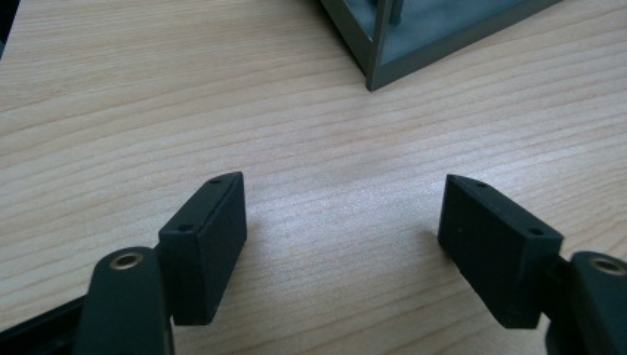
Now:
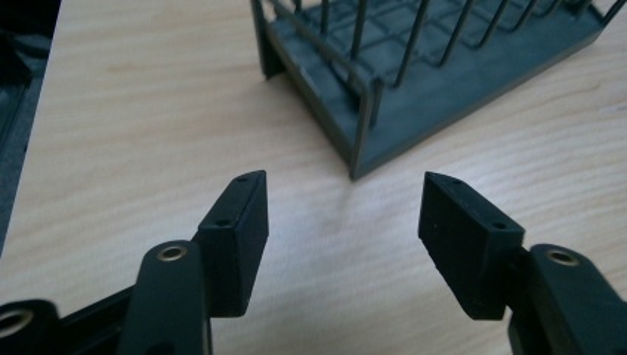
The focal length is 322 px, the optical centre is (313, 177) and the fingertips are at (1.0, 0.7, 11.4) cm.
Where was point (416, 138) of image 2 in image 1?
[448, 42]
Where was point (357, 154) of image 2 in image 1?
[374, 58]
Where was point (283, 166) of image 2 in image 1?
[288, 74]
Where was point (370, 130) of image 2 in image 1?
[391, 29]
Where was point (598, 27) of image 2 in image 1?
out of view
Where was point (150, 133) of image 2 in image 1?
[139, 41]
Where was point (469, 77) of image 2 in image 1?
out of view
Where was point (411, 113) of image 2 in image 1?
[444, 11]
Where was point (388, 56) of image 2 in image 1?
out of view
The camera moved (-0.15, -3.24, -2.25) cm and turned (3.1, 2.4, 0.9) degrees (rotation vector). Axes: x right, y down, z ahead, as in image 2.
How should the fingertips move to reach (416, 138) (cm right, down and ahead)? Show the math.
In image 1: (448, 42)
Lens distortion: small
Corrected for the turn = (448, 42) rotated by (-3.1, -2.4, -0.9) degrees = (428, 62)
Parallax in y = 62 - 138 = -76 px
Pixels from centre = 62 - 177 = -115 px
Depth = (focal length × move down - pixels from centre × move ahead) / parallax = (322 × (-3.24) - (-115) × (-2.25)) / (-76) = (-1043.28 - 258.75) / (-76) = -1302.03 / (-76) = 17.1 cm
Right of the camera = (x - centre x) × depth / focal length = (416 - 313) × 17.1 / 322 = 5.5 cm
Down from the camera = (y - centre y) × depth / focal length = (138 - 177) × 17.1 / 322 = -2.1 cm
From the fingertips = (right, down, depth) - fingertips = (5.5, -2.1, 17.1) - (1.0, 0.7, 11.4) = (4.5, -2.8, 5.7) cm
Between the fingers? no
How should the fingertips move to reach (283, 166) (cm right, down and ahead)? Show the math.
In image 1: (288, 74)
Lens distortion: small
Corrected for the turn = (288, 74) rotated by (-3.1, -2.4, -0.9) degrees = (273, 93)
Parallax in y = 93 - 166 = -73 px
Pixels from centre = 93 - 177 = -84 px
Depth = (focal length × move down - pixels from centre × move ahead) / parallax = (322 × (-3.24) - (-84) × (-2.25)) / (-73) = (-1043.28 - 189) / (-73) = -1232.28 / (-73) = 16.9 cm
Right of the camera = (x - centre x) × depth / focal length = (283 - 313) × 16.9 / 322 = -1.6 cm
Down from the camera = (y - centre y) × depth / focal length = (166 - 177) × 16.9 / 322 = -0.6 cm
From the fingertips = (right, down, depth) - fingertips = (-1.6, -0.6, 16.9) - (1.0, 0.7, 11.4) = (-2.6, -1.3, 5.5) cm
Between the fingers? no
